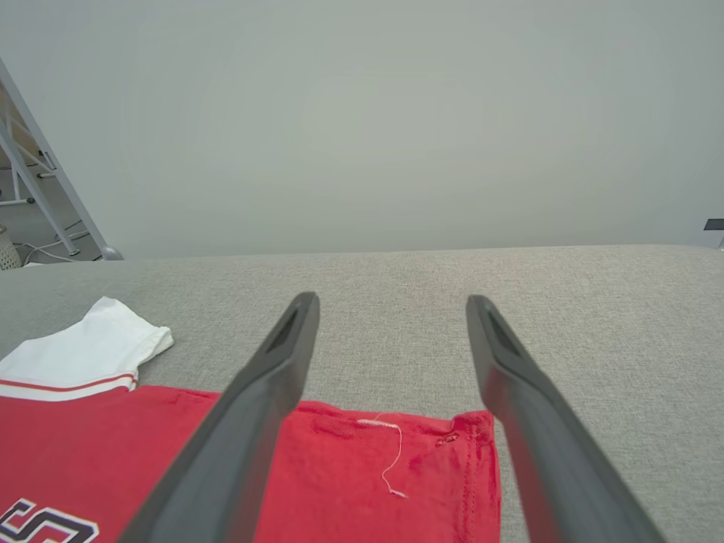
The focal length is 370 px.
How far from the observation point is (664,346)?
272 mm

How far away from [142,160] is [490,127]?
23.68 inches

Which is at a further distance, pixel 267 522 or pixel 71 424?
pixel 71 424

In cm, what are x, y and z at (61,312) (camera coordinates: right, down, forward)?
(-32.9, 4.5, 41.0)

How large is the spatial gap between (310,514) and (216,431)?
177mm

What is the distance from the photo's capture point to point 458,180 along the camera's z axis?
0.585m

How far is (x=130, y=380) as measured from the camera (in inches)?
11.83

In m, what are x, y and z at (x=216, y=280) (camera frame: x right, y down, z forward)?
(-0.165, 0.011, 0.428)

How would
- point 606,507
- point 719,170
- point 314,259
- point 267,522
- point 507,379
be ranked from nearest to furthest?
point 606,507
point 507,379
point 267,522
point 314,259
point 719,170

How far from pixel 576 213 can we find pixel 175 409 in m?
0.603

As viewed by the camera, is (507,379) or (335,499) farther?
(335,499)

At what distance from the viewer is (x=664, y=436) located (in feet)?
0.707

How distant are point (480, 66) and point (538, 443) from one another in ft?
1.765

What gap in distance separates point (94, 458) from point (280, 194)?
0.489 m

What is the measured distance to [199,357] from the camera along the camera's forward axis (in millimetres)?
320

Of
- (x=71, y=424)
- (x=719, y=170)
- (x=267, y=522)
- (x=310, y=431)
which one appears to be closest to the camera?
(x=267, y=522)

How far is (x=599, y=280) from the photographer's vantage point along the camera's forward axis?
0.351m

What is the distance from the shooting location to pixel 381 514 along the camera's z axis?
0.202 m

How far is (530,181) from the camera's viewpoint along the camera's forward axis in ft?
1.851

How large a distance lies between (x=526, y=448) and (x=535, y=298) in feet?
0.987

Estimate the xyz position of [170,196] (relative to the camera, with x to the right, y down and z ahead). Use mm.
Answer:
(-362, -142, 712)

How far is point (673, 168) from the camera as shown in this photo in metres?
0.513

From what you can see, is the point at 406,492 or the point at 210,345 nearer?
the point at 406,492
